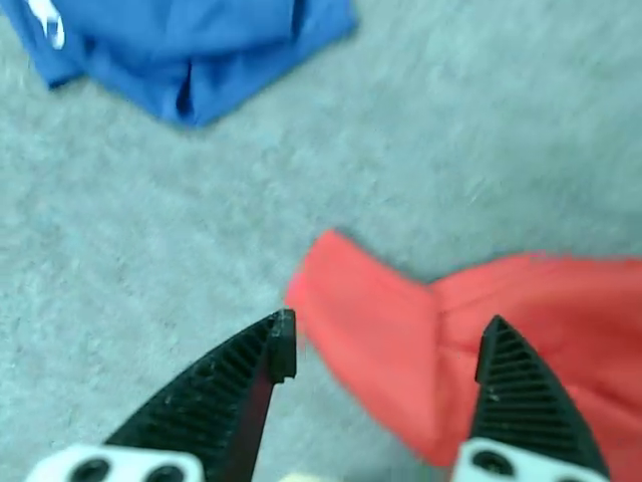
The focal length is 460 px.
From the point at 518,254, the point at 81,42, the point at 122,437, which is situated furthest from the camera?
the point at 518,254

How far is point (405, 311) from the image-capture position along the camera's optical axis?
0.256m

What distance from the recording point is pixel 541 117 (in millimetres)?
255

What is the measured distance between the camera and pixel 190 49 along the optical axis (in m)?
0.234

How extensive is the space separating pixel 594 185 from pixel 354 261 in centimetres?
14.2

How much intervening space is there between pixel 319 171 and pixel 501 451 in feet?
0.675

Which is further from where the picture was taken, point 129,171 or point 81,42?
point 129,171

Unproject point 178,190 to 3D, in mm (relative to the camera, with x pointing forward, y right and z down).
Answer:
(269, -78, -27)

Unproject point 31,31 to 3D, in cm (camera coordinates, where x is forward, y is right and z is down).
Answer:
(24.9, -15.2, -11.2)

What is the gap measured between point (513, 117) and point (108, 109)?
0.230 meters

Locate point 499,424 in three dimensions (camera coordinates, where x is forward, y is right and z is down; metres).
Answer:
(0.084, 0.034, 0.034)

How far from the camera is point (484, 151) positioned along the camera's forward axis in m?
0.259

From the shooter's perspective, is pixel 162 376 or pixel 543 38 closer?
pixel 543 38

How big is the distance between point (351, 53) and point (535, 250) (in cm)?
15.3

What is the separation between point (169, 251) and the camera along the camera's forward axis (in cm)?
27.3

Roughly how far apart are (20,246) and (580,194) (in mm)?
329

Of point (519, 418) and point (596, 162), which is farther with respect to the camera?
point (596, 162)

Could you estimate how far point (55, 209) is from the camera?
273 millimetres

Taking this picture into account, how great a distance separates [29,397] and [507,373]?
0.297 metres

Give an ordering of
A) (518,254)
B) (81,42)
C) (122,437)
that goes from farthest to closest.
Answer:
(518,254) > (81,42) > (122,437)

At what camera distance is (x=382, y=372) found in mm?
251

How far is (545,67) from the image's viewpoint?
25.2 cm

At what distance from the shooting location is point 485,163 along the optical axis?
26.0 cm
